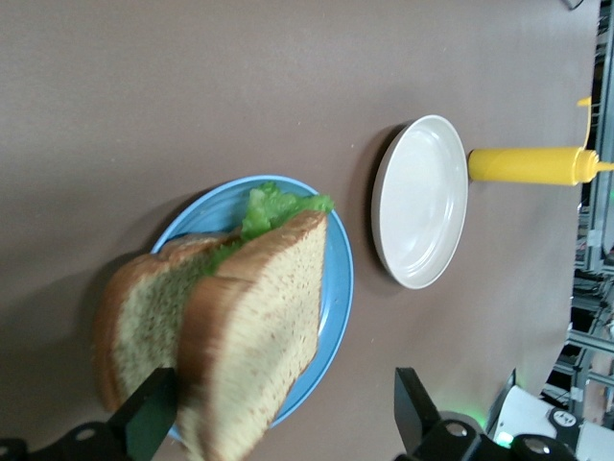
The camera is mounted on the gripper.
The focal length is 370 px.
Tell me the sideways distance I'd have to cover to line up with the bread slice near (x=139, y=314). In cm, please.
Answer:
Left by 8.1 cm
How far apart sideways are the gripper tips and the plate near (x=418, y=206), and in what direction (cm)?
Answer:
Right by 14.6 cm
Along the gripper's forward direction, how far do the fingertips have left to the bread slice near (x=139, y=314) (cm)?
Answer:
Around 3.6 cm
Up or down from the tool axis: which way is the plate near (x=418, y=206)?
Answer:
Up
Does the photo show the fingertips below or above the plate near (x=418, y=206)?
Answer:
Below
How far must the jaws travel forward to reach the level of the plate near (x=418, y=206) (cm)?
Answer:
Around 31.1 cm
